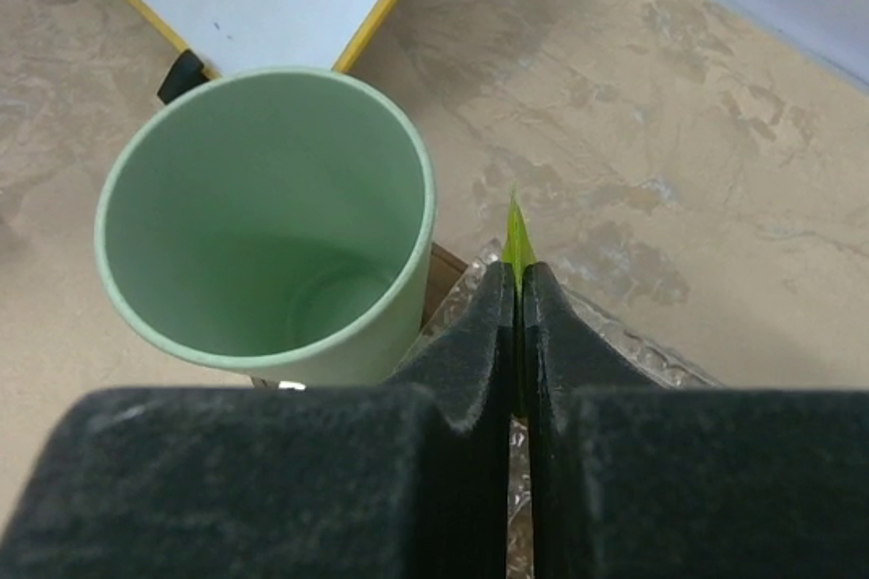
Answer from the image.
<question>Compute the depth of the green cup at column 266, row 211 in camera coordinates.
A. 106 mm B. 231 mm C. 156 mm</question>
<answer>B</answer>
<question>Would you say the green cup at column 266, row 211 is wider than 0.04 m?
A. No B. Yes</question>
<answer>B</answer>
